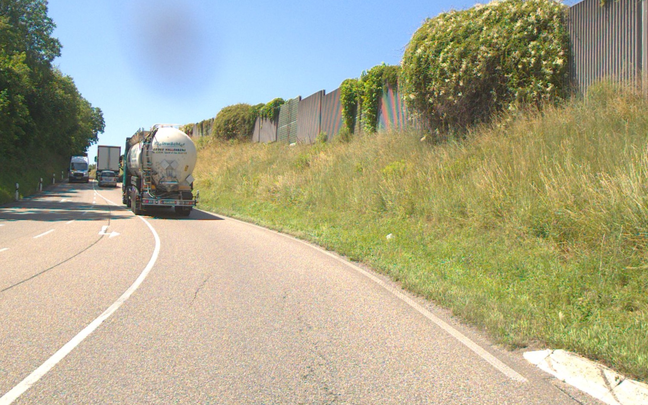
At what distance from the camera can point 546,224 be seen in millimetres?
12227

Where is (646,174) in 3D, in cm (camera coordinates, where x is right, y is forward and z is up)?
(495, 1096, 42)

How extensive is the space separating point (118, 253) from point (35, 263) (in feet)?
8.13

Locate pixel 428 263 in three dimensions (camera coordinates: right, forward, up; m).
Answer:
(1.82, 12.38, -1.02)

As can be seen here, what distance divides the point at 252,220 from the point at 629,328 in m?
22.8

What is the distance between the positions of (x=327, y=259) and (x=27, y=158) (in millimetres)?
53436

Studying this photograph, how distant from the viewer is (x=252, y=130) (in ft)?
205

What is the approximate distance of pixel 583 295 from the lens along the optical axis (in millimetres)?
9111

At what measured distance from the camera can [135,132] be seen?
1287 inches

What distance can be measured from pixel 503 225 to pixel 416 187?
20.1 ft

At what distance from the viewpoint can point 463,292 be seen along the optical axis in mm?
8895

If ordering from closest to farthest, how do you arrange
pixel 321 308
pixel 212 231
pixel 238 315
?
1. pixel 238 315
2. pixel 321 308
3. pixel 212 231

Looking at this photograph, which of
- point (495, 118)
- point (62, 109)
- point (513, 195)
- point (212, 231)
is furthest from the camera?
point (62, 109)

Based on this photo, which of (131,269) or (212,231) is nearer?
(131,269)

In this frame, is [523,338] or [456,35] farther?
[456,35]

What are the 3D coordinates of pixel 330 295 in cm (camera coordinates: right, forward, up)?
(10, 964, -122)

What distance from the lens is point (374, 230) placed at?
63.0 ft

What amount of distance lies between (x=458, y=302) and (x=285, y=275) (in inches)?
152

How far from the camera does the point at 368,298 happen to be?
9360 millimetres

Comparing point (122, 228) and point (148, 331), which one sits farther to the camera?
point (122, 228)

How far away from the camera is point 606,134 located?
13118 mm

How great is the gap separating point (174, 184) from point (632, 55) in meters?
18.5

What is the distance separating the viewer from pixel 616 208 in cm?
1018
